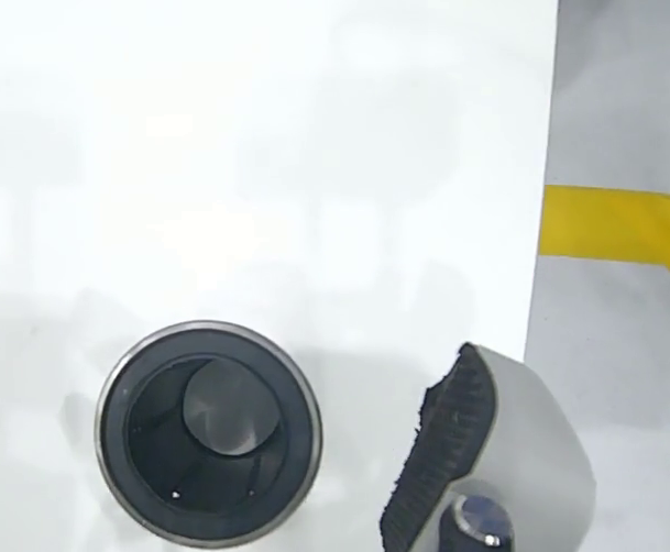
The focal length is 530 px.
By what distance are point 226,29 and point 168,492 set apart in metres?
0.159

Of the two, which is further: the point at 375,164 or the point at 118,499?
the point at 375,164

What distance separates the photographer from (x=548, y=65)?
19.7 cm

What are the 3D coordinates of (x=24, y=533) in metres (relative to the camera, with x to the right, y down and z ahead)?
(-0.114, 0.095, 0.162)

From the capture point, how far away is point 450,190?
0.189m

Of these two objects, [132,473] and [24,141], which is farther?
[24,141]

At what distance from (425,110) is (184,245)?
9.2cm

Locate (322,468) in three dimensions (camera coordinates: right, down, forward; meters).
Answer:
(-0.004, 0.065, 0.174)

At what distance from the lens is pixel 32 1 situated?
18.9 cm

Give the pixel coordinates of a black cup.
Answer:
(207,432)

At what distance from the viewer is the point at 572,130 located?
2.863ft

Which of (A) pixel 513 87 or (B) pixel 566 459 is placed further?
(A) pixel 513 87

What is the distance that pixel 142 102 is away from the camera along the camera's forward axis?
0.612 feet

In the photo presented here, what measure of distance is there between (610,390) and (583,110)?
15.89 inches

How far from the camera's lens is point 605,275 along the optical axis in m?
0.841

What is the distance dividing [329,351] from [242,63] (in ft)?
0.343

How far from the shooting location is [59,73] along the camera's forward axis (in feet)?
0.610

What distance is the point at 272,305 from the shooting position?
0.180 meters
